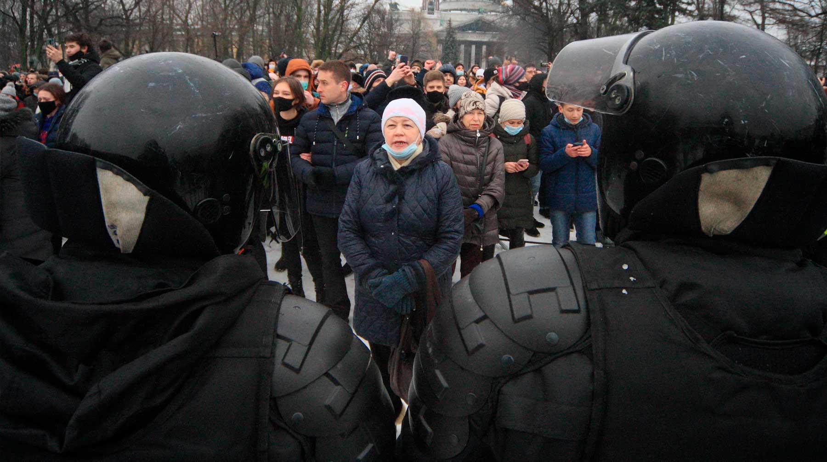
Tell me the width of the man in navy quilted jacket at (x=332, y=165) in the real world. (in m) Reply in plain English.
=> 0.53 m
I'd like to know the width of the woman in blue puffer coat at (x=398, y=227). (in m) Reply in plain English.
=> 0.59 m or so.
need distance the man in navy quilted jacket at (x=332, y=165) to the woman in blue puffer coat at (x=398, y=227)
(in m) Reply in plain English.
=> 1.02 m or so.
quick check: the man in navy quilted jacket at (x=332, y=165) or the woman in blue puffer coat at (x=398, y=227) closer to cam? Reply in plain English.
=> The woman in blue puffer coat is closer.
